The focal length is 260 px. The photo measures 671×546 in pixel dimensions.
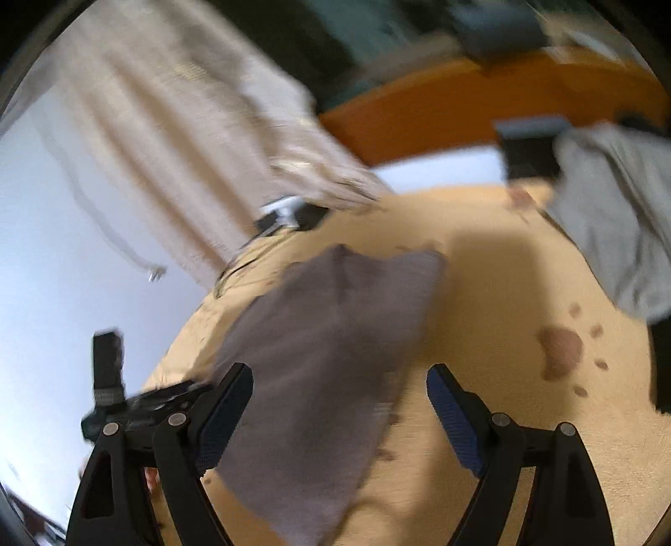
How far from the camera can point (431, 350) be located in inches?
7.08

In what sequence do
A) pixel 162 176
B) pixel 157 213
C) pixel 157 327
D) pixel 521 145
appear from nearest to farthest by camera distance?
pixel 521 145 → pixel 162 176 → pixel 157 213 → pixel 157 327

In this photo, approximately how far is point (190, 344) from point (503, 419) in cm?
46.8

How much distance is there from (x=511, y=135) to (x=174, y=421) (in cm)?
34.9

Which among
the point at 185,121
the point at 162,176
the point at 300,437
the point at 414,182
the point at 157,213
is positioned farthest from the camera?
the point at 157,213

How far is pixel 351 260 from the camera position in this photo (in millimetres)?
273

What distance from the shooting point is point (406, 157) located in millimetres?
334

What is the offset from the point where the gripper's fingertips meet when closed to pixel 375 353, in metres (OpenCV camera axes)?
(0.025, 0.005, 0.053)

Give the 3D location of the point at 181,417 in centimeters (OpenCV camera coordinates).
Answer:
(-5.2, 4.0, 6.7)

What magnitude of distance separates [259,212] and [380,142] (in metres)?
0.42

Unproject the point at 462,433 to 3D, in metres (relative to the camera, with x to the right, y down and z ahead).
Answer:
(0.041, 0.046, 0.071)

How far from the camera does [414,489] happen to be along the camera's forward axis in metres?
0.12

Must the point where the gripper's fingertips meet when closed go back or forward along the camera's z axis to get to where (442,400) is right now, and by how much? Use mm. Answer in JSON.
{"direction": "back", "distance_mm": 40}

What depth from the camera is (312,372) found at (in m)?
0.20

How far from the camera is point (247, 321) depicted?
0.28 metres

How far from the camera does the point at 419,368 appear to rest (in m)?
0.17

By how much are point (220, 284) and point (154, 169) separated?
1.410 ft

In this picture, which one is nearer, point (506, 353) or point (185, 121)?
point (506, 353)

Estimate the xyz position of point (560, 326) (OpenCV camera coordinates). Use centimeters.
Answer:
(15.3, 2.2, 13.0)

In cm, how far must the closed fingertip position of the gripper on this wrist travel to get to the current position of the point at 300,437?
7.6

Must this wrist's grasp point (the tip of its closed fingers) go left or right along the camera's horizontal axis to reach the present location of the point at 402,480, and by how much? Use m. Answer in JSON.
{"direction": "right", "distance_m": 0.037}

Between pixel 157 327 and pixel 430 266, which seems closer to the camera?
pixel 430 266

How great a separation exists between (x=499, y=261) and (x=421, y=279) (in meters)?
0.08

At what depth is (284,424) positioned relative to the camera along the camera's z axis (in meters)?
0.17

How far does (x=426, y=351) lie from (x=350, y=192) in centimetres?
29.9

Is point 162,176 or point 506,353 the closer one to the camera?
point 506,353

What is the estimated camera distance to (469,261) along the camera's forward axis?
21.6 centimetres
